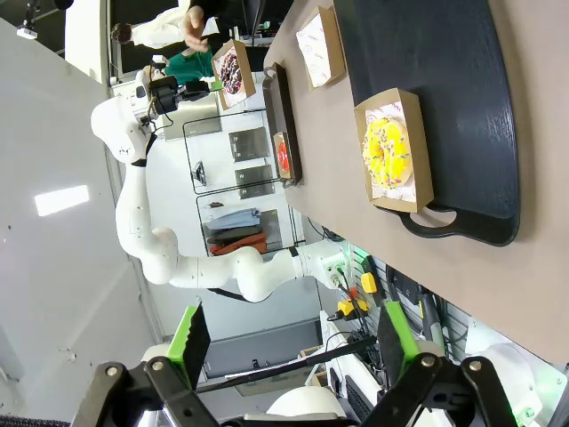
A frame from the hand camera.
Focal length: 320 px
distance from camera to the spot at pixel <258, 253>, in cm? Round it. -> 112
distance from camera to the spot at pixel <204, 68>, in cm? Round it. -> 270
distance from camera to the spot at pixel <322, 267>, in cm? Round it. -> 111
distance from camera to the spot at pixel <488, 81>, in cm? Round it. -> 23
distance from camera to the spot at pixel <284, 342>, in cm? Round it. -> 481
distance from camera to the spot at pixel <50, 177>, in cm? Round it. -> 222
